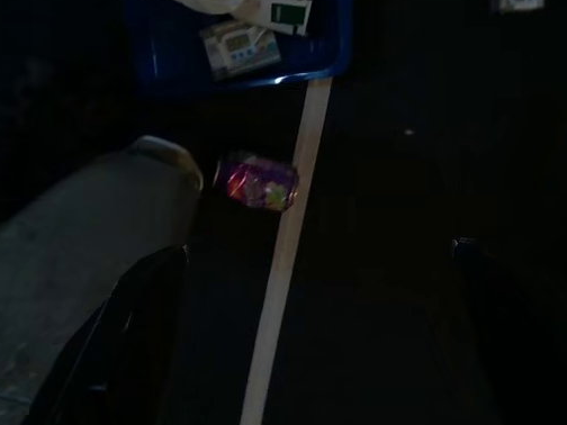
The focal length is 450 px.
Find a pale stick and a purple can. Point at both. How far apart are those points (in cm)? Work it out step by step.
Pale stick: pixel (281, 282), depth ≈ 63.9 cm
Purple can: pixel (257, 181), depth ≈ 56.2 cm
Difference in the image plane ≈ 15.0 cm
Depth difference = 63.9 − 56.2 = 7.7 cm
Distance = √(difference in the image plane² + depth difference²) = √(15.0² + 7.7²) = 16.9 cm
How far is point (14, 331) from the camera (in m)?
0.110
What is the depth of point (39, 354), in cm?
10.8
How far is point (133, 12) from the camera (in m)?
0.600
